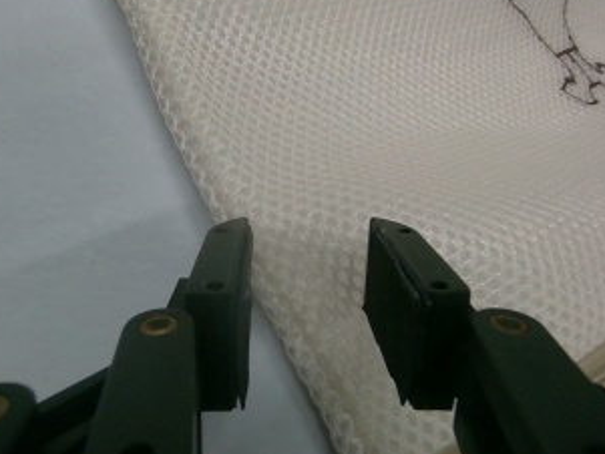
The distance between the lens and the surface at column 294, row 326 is 107 mm.
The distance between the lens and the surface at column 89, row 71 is 130 mm.
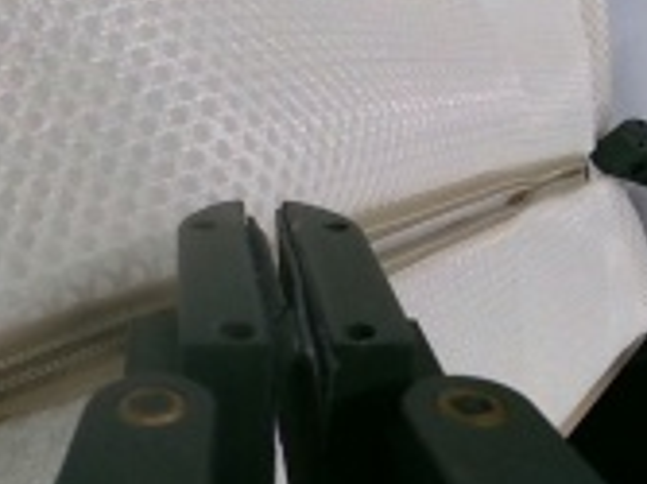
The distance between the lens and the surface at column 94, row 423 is 67 mm.
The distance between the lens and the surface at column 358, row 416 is 80 mm.
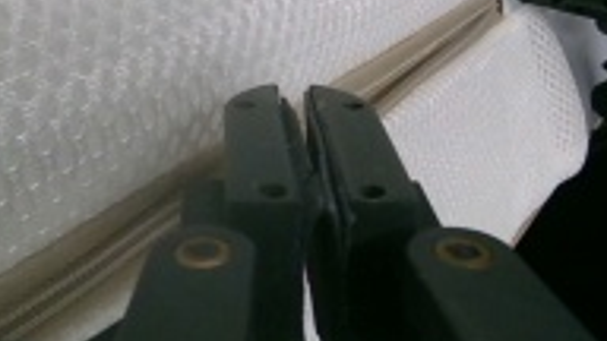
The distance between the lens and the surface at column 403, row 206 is 80 mm.
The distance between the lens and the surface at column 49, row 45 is 101 mm.
